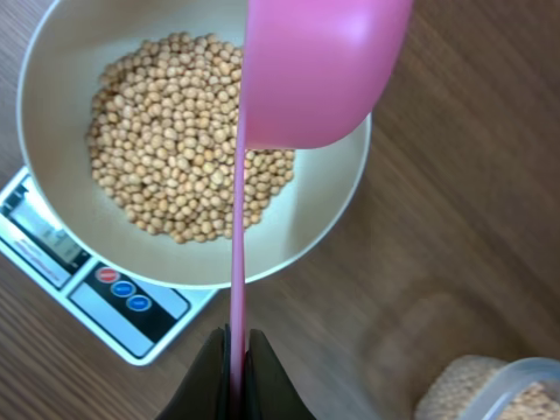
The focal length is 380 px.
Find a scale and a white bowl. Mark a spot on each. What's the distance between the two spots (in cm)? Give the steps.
Scale: at (137, 313), depth ≈ 25.7 cm
White bowl: at (92, 30), depth ≈ 19.7 cm
Offset across the image ≈ 16.4 cm
Depth offset = 25.7 − 19.7 = 6.0 cm
Total distance = √(offset across the image² + depth offset²) = √(16.4² + 6.0²) = 17.5 cm
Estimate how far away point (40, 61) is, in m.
0.176
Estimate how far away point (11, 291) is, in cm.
26.6
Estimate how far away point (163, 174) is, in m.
0.216
